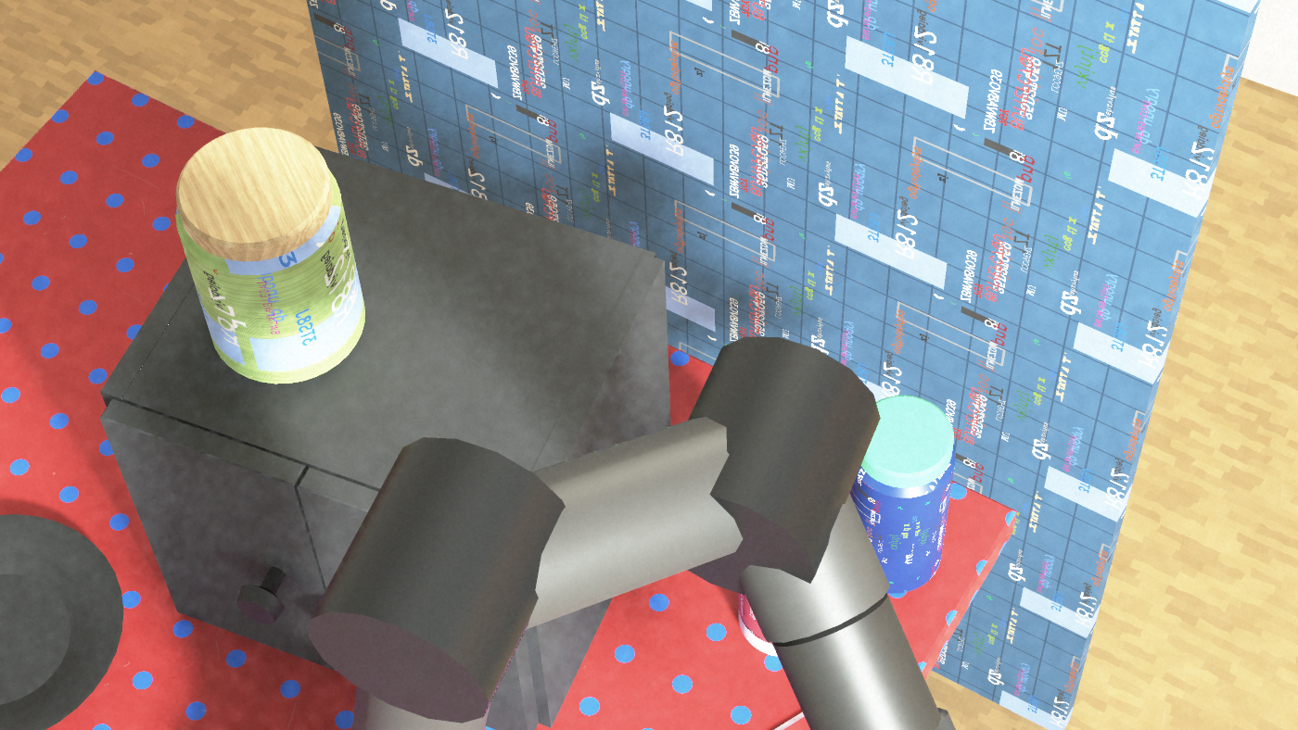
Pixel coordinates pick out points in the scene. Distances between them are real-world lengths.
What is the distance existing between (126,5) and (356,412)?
5.341ft

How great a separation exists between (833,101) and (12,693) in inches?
27.26

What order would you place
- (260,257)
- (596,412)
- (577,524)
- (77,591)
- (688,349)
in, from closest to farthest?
1. (577,524)
2. (260,257)
3. (596,412)
4. (77,591)
5. (688,349)

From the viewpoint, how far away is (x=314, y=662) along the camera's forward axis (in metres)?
1.48

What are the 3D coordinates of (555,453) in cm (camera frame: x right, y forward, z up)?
(-5.0, 129.2, -4.7)

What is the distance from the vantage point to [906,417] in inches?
55.17

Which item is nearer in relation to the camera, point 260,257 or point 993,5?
point 260,257

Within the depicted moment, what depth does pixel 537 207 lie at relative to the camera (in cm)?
205.3

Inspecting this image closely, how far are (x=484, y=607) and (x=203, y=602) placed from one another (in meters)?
0.58

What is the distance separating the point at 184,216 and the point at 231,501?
0.602 feet

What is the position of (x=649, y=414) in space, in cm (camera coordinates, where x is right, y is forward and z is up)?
(0.0, 144.2, -3.0)

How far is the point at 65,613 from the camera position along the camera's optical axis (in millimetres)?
1500

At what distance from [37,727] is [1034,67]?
2.465 ft

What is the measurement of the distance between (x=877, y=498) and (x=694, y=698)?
17.1 centimetres

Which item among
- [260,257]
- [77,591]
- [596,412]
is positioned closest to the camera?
[260,257]

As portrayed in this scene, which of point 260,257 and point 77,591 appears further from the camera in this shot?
point 77,591

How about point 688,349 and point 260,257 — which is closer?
point 260,257

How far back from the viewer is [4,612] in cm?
150.2

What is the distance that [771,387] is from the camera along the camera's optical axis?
3.388 ft

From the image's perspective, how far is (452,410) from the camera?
4.298 ft

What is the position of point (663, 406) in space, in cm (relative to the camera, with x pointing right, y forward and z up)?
(0.9, 147.0, -2.5)

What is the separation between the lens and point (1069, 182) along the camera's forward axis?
5.403 ft

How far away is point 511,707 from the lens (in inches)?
55.58
